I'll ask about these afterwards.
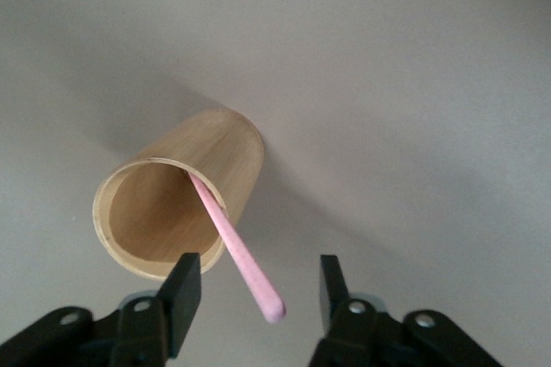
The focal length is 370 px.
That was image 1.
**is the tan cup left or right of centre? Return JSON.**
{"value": "left"}

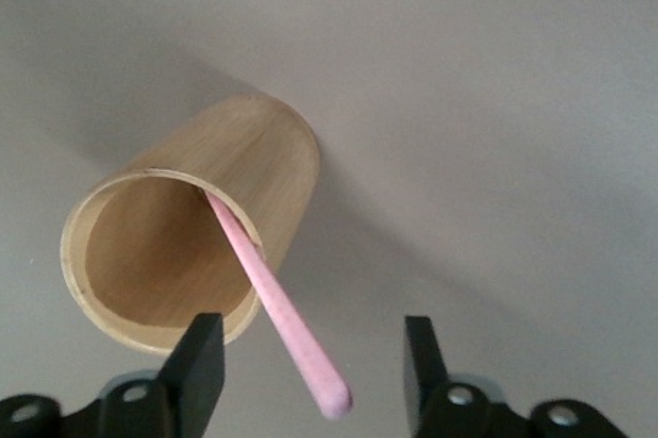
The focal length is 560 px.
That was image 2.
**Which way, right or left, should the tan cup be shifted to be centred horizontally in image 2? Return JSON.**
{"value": "right"}

